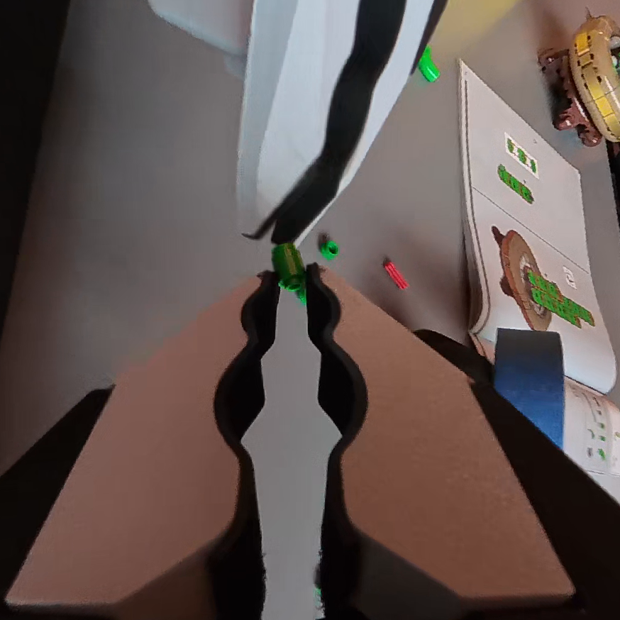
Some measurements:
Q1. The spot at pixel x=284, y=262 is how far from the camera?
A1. 14.7 centimetres

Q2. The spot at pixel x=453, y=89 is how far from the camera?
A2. 37.8 centimetres

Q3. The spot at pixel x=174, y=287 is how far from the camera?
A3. 19.5 centimetres

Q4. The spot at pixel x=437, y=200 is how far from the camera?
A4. 32.9 centimetres

